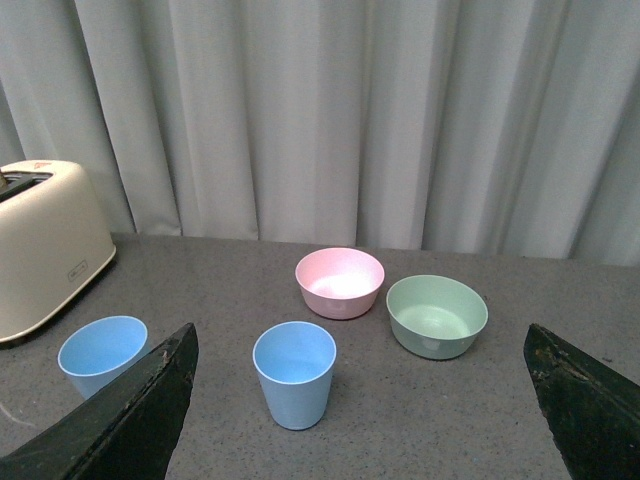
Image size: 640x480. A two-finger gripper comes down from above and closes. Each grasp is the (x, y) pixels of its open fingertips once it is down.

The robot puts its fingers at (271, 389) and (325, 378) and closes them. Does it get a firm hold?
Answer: No

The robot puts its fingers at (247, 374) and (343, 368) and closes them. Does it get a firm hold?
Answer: Yes

